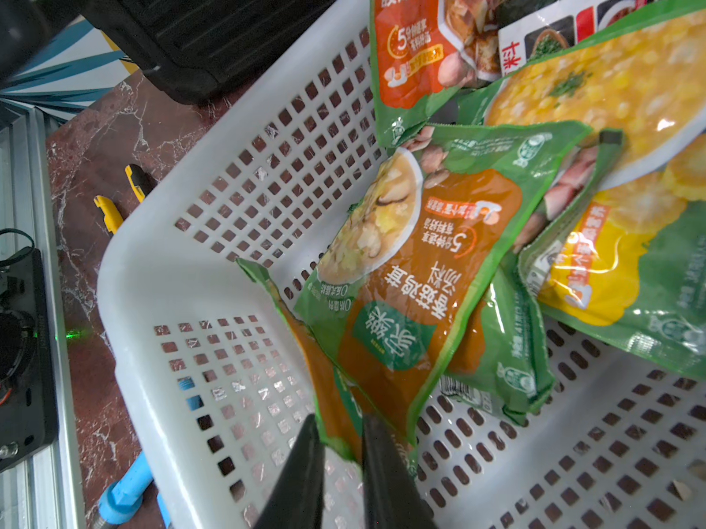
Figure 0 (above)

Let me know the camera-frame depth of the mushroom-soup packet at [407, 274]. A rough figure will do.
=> 16 cm or so.
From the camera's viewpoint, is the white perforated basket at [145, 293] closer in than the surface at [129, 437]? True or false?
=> true
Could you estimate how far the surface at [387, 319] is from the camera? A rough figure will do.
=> About 15 cm.
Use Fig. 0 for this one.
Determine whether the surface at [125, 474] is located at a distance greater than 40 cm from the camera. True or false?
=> false
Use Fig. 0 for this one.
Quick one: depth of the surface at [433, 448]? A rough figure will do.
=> Somewhere near 19 cm.
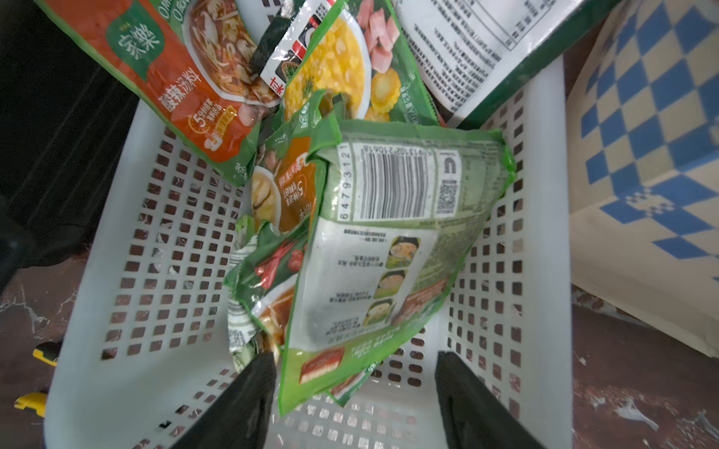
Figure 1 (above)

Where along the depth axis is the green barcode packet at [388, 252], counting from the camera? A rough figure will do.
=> Roughly 11 cm.
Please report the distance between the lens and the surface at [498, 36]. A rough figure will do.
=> The camera is 13 cm from the surface at [498, 36].
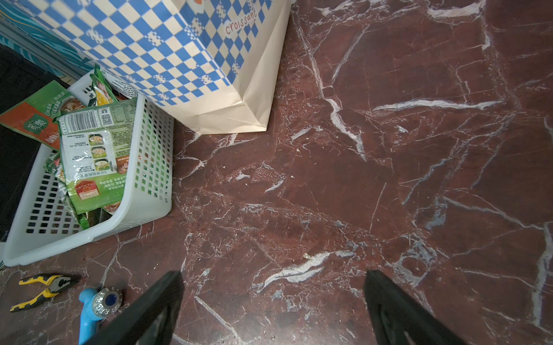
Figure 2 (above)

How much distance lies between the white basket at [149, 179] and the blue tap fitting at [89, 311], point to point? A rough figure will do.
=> Estimated: 20 cm.
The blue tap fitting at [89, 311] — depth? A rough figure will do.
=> I'd estimate 29 cm.
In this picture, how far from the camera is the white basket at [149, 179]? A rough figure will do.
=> 30 cm.
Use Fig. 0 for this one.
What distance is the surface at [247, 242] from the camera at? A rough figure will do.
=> The camera is 20 cm from the surface at [247, 242].
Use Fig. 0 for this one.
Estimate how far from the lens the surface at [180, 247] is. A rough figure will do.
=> It's roughly 17 cm from the lens.
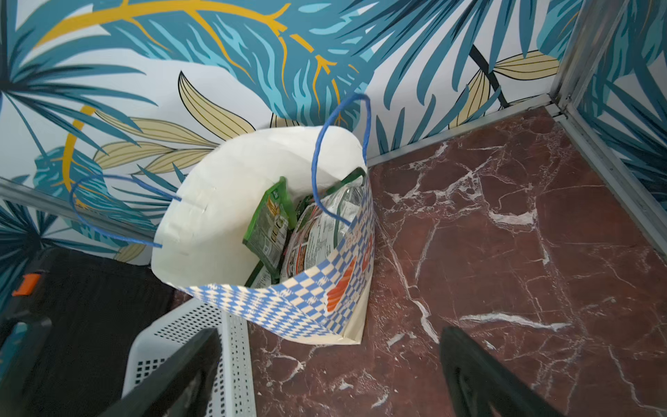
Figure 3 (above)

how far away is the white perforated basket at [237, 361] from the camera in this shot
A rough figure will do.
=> Close to 45 cm.
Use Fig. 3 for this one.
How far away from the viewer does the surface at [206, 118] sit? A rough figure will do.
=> The surface at [206, 118] sits about 47 cm away.
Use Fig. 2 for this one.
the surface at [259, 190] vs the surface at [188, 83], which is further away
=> the surface at [259, 190]
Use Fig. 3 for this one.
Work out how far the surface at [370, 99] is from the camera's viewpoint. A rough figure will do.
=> 46 cm from the camera.
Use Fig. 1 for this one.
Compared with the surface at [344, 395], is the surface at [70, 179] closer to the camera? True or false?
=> false
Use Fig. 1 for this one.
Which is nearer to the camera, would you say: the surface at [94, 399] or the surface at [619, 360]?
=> The surface at [94, 399] is closest.
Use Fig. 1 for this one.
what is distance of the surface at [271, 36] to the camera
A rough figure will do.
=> It's about 21 cm away.
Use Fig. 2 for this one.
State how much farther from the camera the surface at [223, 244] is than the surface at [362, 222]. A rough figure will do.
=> Estimated 6 cm.
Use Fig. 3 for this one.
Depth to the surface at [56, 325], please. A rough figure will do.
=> The surface at [56, 325] sits about 45 cm away.
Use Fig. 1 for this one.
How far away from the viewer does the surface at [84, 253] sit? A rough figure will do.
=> Estimated at 29 cm.
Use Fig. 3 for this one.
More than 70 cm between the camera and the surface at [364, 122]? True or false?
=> false
